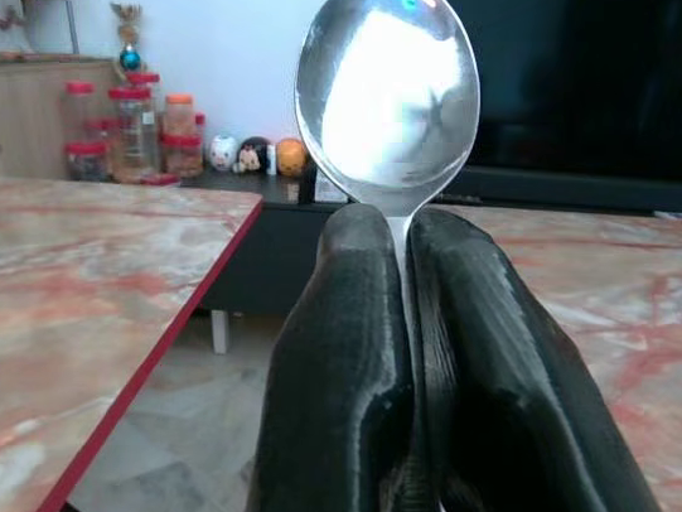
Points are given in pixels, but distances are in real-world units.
What distance is there between the spot at pixel <681, 377> and the spot at pixel <73, 389>?
Answer:
45 cm
Which has more distance from the camera: the spot at pixel <474, 273> or the spot at pixel <102, 386>?
Answer:
the spot at pixel <102, 386>
From the spot at pixel <353, 197>, how far is the spot at pixel <474, 273>?
Answer:
5 cm
Hey, which is nearer the camera, the spot at pixel <73, 389> or the spot at pixel <363, 114>?
Answer:
the spot at pixel <363, 114>
Quick one: depth of the spot at pixel <189, 144>?
Answer:
152 cm
i need the depth for the spot at pixel <353, 197>
Answer:
11 cm
what is distance between the spot at pixel <363, 114> and the spot at pixel <102, 386>
Answer:
32 cm
Distance of the spot at pixel <681, 377> from the lens?
Answer:
40 cm
